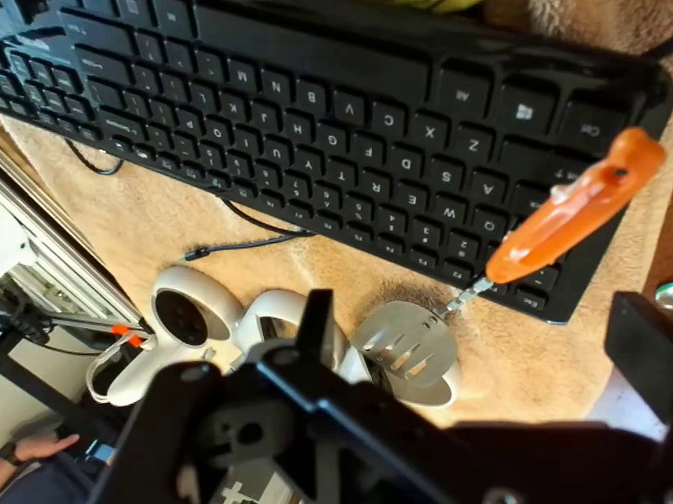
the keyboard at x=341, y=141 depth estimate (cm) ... 23.7
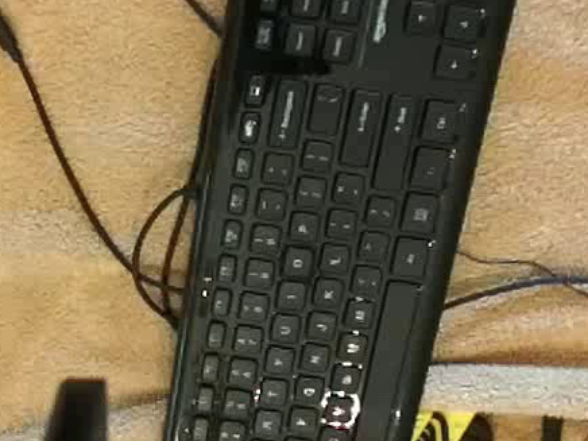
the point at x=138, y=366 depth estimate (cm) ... 57.6
